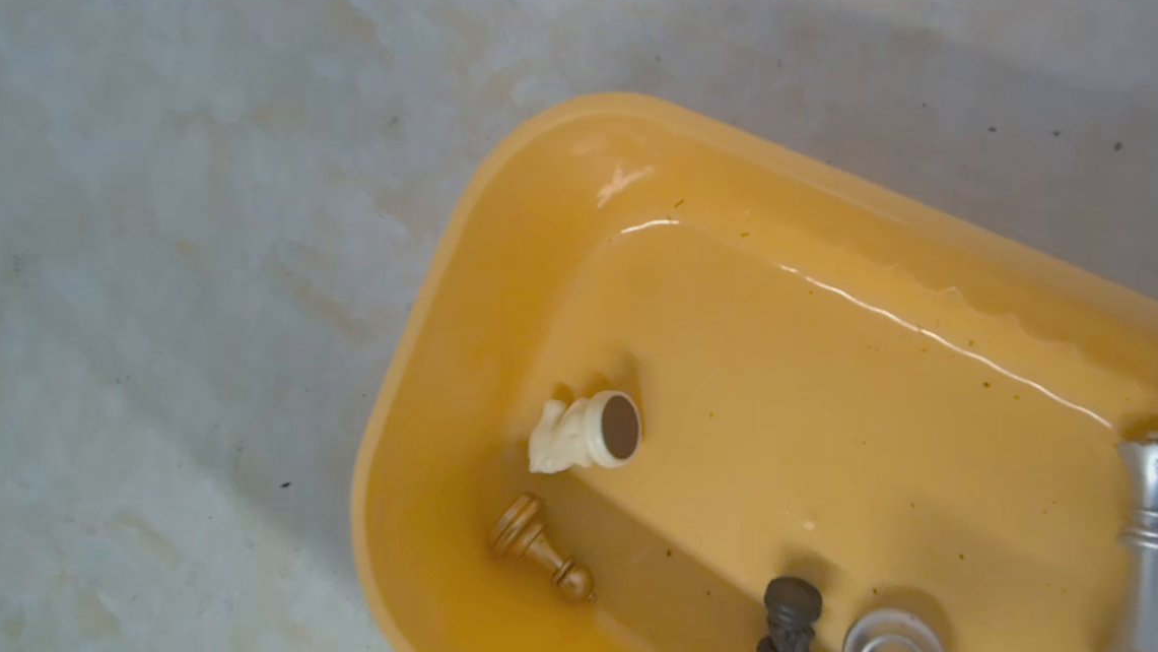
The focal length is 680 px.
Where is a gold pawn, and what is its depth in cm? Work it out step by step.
Position in the image: (535, 544)
Edges: (500, 517), (591, 573)
Size in the image = √((591 - 500)² + (573 - 517)²) = 107 px
Real size ≈ 3.7 cm
Distance = focal length · real size / size in the image = 680 · 3.7 / 107 = 23.5 cm
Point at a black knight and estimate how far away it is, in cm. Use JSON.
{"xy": [790, 631], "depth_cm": 20.9}
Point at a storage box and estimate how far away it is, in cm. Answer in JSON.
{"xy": [742, 213], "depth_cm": 22.8}
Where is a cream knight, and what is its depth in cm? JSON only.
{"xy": [583, 434], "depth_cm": 22.7}
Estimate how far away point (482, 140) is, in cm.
27.3
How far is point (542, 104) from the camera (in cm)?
26.4
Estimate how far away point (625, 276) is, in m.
0.244
